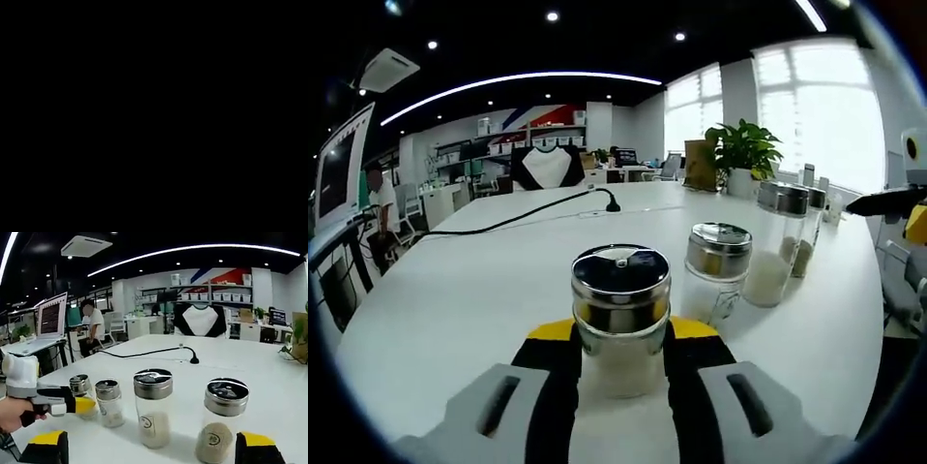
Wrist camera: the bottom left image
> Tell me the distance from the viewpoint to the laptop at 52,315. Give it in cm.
Approx. 70.3 centimeters.
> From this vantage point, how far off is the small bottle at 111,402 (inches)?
Approx. 10.1 inches.
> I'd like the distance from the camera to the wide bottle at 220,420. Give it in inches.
Approx. 6.0 inches.
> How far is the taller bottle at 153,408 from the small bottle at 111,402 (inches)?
Approx. 3.7 inches.
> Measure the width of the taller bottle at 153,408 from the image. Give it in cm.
Approx. 4.4 centimeters.
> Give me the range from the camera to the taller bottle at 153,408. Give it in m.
Approx. 0.198 meters.
